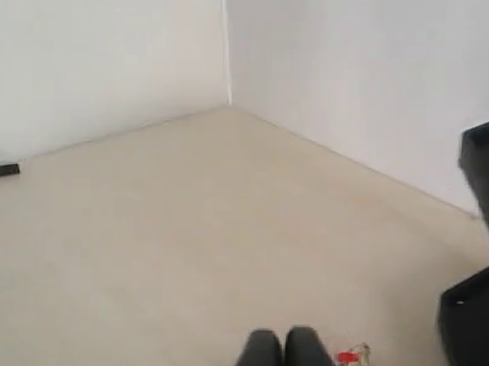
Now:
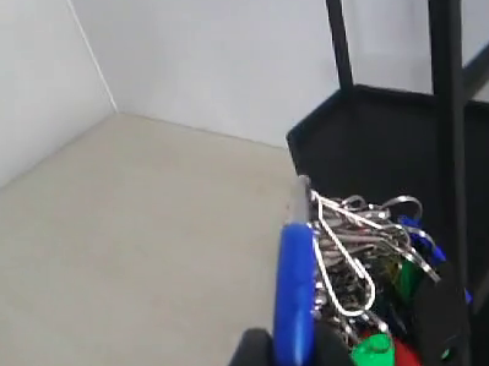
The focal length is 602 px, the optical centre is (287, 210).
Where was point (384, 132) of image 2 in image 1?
out of view
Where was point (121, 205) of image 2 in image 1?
[213, 188]
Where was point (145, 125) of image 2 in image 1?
[255, 125]
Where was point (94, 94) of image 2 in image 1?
[214, 81]
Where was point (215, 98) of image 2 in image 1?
[344, 111]
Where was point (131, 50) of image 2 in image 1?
[270, 43]
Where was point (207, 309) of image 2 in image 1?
[287, 319]
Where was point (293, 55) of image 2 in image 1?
[459, 77]
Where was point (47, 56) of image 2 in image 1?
[184, 25]
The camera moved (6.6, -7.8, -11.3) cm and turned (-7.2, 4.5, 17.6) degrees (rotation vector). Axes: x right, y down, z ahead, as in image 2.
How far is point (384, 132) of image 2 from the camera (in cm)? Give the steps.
In image 1: out of view, so can't triangulate
Depth ≈ 55.9 cm
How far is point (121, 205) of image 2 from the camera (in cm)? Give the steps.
In image 1: (213, 188)
Lens distortion: small
With the camera's turn undone = (213, 188) rotated by (7.2, -4.5, -17.6) degrees = (149, 143)
Shift in y = 143 - 205 = -62 px
Pixels from centre = 143 - 210 = -67 px
Depth = (focal length * move down - pixels from centre * move ahead) / shift = (602 * (-7.8) - (-67) * (-11.3)) / (-62) = (-4695.6 - 757.1) / (-62) = -5452.7 / (-62) = 87.9 cm
